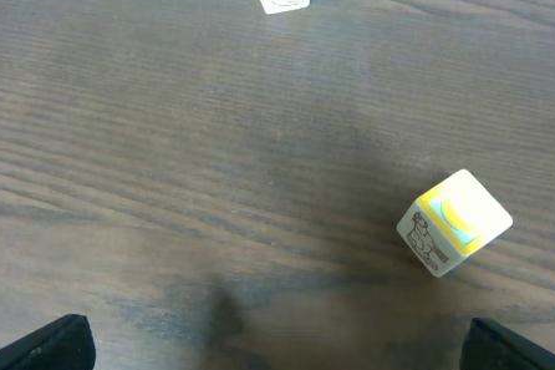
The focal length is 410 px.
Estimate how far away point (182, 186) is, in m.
0.20
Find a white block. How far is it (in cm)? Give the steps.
Location: (454, 219)
Opposite edges: (413, 250), (489, 193)
Span in the image = √((489 − 413)² + (250 − 193)²) = 95 px
Actual span ≈ 4.0 cm
Distance = focal length × actual span / span in the image = 410 × 4.0 / 95 = 17.3 cm
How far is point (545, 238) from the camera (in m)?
0.19
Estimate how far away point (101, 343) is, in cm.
17.0
